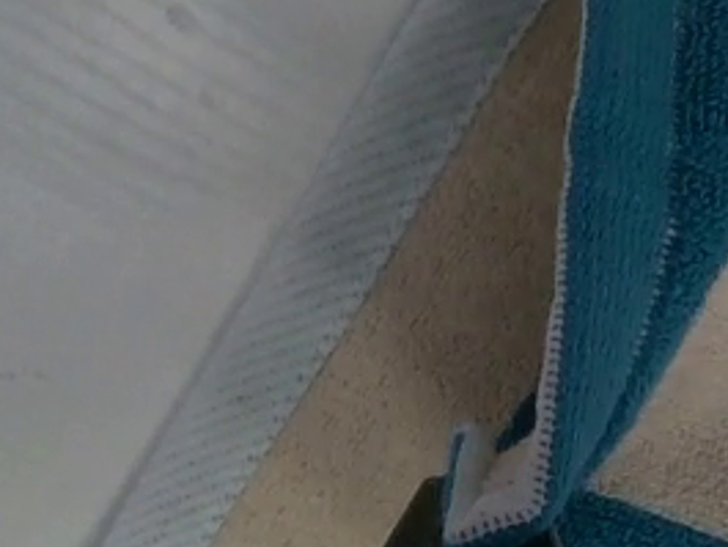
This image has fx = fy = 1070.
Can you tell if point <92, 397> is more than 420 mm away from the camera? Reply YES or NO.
NO
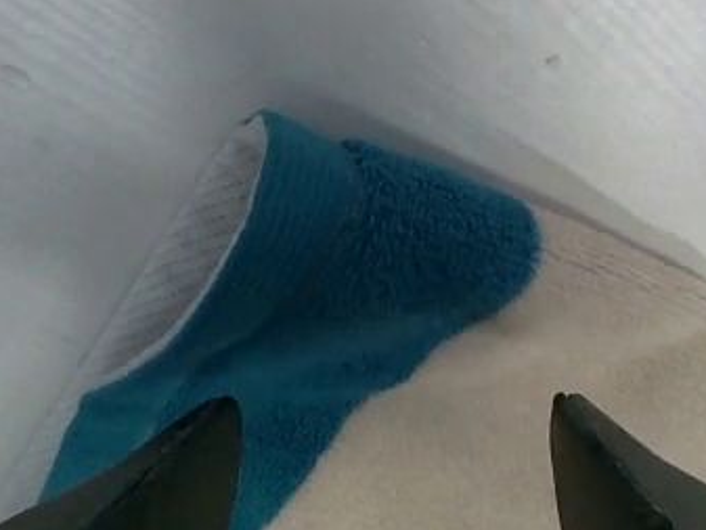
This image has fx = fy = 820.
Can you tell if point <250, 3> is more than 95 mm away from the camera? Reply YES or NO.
YES
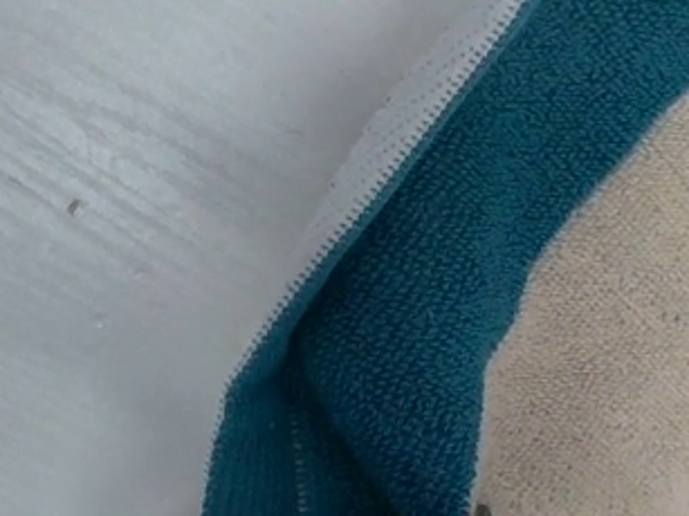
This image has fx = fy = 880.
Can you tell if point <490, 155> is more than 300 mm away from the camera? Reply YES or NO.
NO
